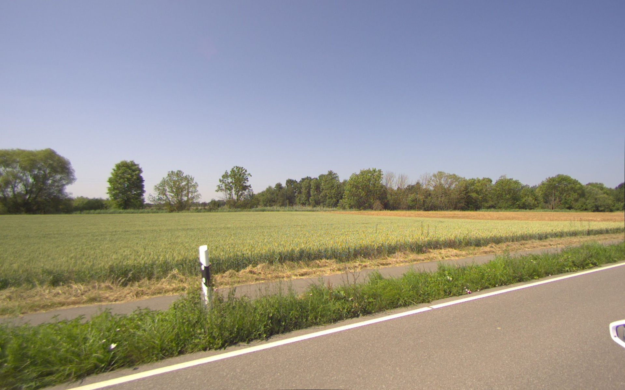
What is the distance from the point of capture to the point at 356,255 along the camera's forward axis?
416 inches

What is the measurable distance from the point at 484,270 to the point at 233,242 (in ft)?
24.8

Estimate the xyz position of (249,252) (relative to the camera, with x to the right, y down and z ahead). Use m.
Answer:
(-1.95, 1.58, 9.60)

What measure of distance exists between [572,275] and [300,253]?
688 cm

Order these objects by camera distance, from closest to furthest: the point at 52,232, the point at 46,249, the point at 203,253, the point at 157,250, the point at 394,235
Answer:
the point at 203,253 → the point at 157,250 → the point at 46,249 → the point at 394,235 → the point at 52,232

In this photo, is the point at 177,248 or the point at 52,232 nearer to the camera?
the point at 177,248

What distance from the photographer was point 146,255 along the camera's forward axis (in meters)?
8.41

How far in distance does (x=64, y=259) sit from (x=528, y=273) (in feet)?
36.2

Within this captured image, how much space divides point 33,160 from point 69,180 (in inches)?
337

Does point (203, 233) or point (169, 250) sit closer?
point (169, 250)

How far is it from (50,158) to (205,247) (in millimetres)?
88847

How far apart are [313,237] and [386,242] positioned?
115 inches

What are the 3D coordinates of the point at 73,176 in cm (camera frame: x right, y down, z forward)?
(-6036, -487, 7997)

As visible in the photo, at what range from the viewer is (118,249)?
9889 mm

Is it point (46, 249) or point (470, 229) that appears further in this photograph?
point (470, 229)

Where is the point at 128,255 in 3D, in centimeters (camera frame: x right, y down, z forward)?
(-489, 148, 840)

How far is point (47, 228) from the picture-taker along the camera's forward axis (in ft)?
68.4

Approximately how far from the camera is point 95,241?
1216cm

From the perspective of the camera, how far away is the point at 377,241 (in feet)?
39.1

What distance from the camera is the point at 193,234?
49.7 ft

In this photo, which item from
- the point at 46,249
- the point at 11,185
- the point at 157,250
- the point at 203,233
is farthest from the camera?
the point at 11,185

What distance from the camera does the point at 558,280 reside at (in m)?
6.47

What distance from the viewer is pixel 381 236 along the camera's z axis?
42.2 ft
